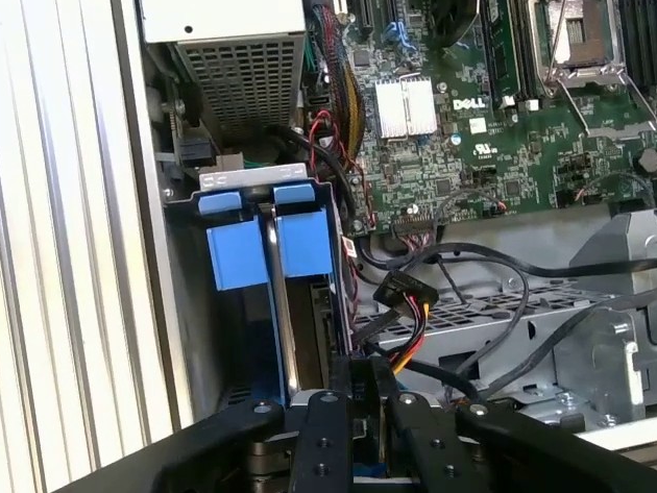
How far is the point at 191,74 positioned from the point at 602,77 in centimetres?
32.3

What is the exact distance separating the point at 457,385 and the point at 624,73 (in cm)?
30.1

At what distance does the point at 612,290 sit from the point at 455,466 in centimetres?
24.5

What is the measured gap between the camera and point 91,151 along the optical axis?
12.31 inches

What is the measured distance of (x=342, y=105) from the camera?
0.248 metres

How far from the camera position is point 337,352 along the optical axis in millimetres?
179

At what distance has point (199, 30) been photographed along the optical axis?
0.160 metres

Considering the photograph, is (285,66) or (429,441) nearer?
(429,441)

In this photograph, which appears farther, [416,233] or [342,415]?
[416,233]

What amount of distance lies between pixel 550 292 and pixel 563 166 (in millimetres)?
107

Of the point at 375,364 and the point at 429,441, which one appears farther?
the point at 375,364

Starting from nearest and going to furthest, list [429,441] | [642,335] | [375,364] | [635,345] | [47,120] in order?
[429,441] < [375,364] < [635,345] < [642,335] < [47,120]

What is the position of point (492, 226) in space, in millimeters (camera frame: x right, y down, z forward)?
(134, -16, 337)

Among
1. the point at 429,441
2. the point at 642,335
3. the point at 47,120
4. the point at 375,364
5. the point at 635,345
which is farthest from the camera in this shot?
the point at 47,120

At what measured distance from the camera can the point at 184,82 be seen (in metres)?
0.194

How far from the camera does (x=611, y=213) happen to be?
34.9 centimetres

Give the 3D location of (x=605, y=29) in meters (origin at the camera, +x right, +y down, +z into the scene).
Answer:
(0.228, -0.179, 0.338)

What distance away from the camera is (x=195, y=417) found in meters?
0.168

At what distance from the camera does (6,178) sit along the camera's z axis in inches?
11.98

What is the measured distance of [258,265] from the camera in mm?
171

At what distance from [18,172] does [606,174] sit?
0.463 metres

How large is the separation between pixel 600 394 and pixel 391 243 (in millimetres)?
164

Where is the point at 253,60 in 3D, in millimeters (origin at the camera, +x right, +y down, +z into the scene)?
(-33, -83, 185)
